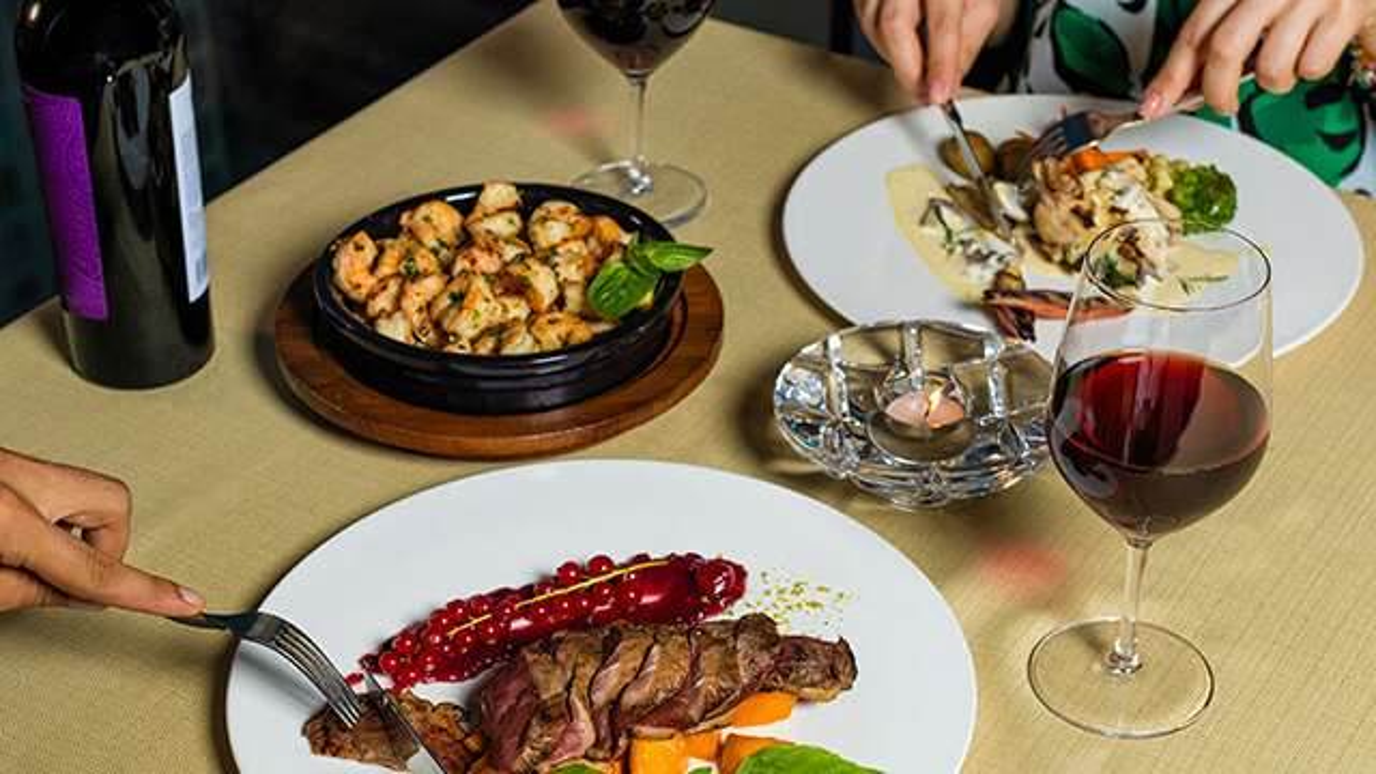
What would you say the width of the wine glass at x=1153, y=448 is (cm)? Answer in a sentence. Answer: To fit around the wine glass at x=1153, y=448, the fingers should spread 7.9cm.
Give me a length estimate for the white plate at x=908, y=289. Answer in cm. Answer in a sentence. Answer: Physically, the white plate at x=908, y=289 is about 29.3cm in length.
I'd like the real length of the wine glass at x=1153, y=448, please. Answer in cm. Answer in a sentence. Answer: The estimated length of the wine glass at x=1153, y=448 is 19.2cm.
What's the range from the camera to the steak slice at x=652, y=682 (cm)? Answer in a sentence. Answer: The distance between the lens and the steak slice at x=652, y=682 is 79.6cm.
